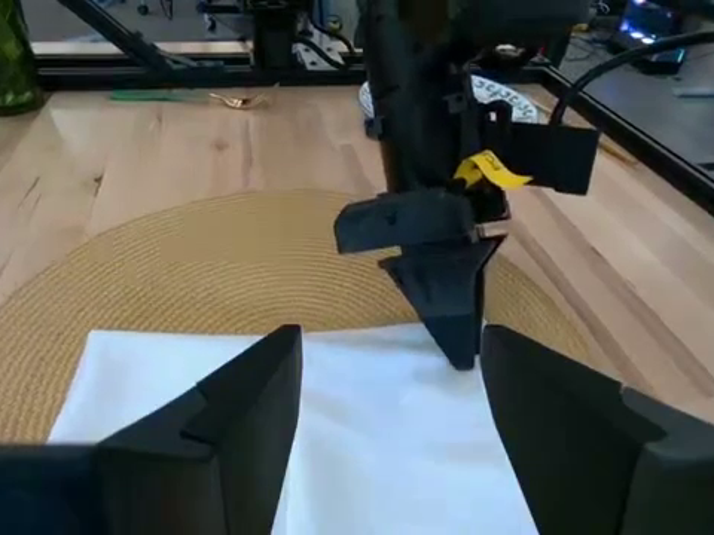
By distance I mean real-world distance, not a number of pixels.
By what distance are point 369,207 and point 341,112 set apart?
1.230ft

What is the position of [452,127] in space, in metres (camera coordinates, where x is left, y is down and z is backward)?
(-0.050, -0.073, -0.252)

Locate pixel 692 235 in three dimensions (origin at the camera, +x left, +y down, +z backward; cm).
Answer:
(-28.3, -2.7, -40.9)

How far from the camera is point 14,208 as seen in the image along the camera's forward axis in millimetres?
375

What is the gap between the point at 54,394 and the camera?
25.5 cm

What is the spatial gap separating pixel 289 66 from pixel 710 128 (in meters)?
2.67

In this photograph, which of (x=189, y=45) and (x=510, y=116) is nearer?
(x=510, y=116)

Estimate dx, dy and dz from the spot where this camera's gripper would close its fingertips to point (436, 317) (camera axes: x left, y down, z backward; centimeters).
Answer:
(-3.4, 0.9, -15.9)

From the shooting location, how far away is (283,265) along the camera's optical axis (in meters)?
0.34

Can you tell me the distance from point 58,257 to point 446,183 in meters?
0.27

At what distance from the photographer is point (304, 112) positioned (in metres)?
0.55

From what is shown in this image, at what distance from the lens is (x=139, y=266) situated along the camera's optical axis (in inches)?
13.14

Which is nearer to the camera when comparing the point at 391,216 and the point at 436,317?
the point at 391,216

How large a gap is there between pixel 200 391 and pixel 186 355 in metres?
0.22

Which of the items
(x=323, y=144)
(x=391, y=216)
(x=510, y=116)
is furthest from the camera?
(x=323, y=144)

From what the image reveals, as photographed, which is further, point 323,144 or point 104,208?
point 323,144

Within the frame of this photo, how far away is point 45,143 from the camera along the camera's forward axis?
1.494 ft

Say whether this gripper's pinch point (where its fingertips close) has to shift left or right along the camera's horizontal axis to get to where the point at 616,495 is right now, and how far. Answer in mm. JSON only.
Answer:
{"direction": "right", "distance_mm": 23}

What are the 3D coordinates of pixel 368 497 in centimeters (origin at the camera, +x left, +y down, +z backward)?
(-0.5, 10.6, -22.4)

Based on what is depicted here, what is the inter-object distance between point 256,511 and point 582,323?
0.979 feet

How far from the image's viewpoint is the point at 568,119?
0.59 metres

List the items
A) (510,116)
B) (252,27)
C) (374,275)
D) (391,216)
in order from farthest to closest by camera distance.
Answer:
(252,27)
(374,275)
(510,116)
(391,216)

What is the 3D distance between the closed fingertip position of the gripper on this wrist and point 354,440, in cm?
15.2

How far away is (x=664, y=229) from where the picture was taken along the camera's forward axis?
1.360 ft

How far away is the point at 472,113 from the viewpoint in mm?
251

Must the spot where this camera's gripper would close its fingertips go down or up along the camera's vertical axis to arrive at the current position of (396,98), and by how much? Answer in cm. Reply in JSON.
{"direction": "up", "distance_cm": 10.6}

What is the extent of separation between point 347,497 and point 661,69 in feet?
11.96
